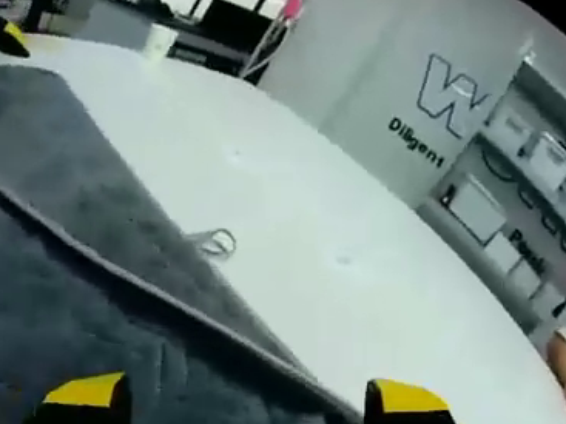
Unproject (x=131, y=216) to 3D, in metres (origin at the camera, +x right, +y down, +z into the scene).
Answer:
(-0.108, 0.002, 0.216)

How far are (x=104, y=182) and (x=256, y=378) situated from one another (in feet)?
0.598

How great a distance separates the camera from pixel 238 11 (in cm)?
305.5

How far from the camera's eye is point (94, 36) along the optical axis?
199.6 cm

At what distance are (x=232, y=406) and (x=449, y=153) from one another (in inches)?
101.50

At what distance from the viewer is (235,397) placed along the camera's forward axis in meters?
0.150

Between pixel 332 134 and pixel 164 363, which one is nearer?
pixel 164 363

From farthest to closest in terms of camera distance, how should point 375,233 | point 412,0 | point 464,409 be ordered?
point 412,0
point 375,233
point 464,409

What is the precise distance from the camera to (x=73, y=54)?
0.450m

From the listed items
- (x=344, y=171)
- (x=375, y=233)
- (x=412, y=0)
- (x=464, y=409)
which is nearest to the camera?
(x=464, y=409)

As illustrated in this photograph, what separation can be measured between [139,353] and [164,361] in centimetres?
1.3

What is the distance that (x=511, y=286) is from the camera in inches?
68.90

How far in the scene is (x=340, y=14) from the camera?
7.817ft

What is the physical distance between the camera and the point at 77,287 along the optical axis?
0.144 meters

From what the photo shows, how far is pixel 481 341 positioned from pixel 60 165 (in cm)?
61.6

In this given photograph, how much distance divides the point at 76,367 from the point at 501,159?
2697 mm

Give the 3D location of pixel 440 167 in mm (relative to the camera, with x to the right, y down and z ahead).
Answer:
(1233, -358, 2326)

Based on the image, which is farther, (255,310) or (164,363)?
(255,310)

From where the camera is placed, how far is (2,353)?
0.299 feet

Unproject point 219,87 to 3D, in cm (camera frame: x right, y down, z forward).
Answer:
(-15.2, -31.9, 77.5)

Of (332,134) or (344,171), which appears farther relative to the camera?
(332,134)

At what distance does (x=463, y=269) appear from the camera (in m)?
0.741

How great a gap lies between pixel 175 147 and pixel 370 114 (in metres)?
2.435
